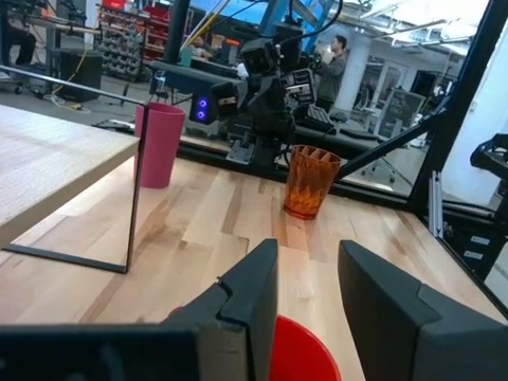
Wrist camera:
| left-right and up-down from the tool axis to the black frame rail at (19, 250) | Left 27cm, down 11cm. |
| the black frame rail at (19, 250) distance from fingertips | 36cm. |
